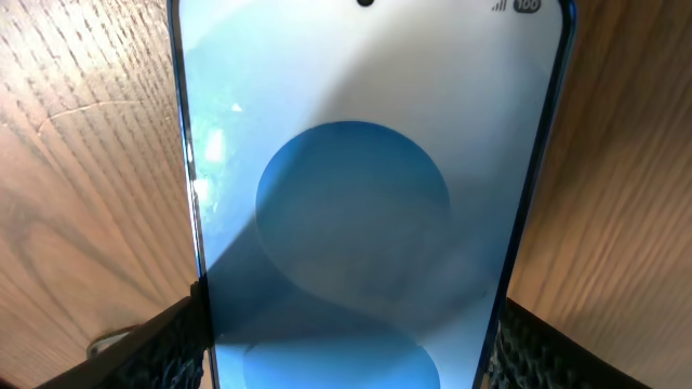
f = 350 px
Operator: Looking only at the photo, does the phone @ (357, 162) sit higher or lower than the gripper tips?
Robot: higher
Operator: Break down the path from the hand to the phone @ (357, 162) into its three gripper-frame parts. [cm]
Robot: 0 cm to the right, 5 cm up, 0 cm back
